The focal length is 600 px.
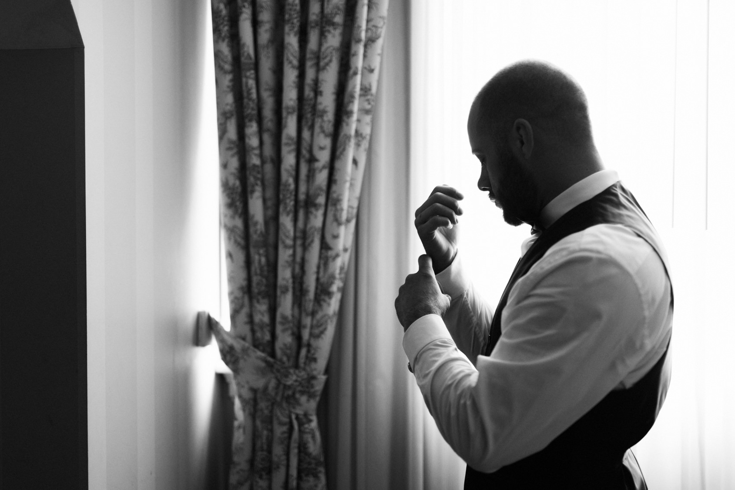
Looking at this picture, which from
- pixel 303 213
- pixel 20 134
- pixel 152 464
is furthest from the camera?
pixel 303 213

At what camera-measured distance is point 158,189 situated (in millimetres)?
1815

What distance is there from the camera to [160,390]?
1819 mm

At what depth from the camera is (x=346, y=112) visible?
2032 mm

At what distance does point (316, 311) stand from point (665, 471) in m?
1.31

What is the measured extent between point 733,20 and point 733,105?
0.28 m

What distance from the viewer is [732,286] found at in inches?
80.0

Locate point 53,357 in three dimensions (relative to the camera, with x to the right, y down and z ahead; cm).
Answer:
(-75, 27, 142)

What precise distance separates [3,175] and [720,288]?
7.13 ft

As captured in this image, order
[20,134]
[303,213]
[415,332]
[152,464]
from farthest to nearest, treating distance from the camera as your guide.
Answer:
[303,213]
[152,464]
[20,134]
[415,332]

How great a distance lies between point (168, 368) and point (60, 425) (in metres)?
0.48

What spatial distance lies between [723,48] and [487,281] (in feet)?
3.62

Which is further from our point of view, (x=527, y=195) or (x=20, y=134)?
(x=20, y=134)

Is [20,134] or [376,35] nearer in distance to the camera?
[20,134]

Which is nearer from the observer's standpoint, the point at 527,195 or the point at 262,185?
the point at 527,195

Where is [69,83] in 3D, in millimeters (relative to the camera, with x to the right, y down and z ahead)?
(-689, -374, 1389)

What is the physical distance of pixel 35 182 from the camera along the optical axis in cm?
143

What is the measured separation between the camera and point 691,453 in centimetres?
205

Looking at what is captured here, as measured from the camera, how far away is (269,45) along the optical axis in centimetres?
209

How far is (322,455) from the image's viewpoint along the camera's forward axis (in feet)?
6.91

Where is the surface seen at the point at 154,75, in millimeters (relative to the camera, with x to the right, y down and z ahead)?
(-637, -507, 1799)

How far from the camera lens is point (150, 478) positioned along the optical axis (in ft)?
5.74

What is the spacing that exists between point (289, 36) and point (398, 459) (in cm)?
155
